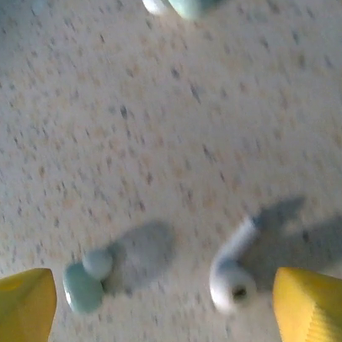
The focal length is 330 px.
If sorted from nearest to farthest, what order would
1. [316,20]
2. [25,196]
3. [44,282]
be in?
[44,282]
[316,20]
[25,196]

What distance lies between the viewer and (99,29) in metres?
0.14

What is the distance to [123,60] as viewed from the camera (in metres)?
0.14

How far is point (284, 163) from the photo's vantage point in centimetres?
11.2

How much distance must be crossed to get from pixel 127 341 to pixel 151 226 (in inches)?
1.98

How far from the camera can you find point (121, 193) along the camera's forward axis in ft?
0.45

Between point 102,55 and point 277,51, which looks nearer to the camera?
point 277,51

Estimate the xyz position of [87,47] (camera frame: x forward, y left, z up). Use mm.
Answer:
(142, 36, 54)

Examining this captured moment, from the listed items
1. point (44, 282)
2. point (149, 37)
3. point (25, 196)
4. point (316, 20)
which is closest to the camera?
point (44, 282)

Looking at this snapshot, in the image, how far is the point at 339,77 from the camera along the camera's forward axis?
0.342ft

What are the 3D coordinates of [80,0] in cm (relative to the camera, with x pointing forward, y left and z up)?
(14.3, 4.0, 7.6)

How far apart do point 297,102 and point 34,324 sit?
0.10m

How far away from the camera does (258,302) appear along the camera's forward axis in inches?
4.58

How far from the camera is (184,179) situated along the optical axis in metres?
0.13

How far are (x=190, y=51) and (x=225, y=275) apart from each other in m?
0.08

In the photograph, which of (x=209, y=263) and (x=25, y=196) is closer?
(x=209, y=263)

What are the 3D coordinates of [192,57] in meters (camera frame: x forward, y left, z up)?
(0.123, -0.008, 0.043)

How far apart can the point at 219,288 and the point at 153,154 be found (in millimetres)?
55

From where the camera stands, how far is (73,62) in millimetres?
145

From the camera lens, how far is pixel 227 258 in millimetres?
120

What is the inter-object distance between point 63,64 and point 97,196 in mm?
62

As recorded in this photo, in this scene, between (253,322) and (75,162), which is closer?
(253,322)

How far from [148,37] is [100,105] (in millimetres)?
34
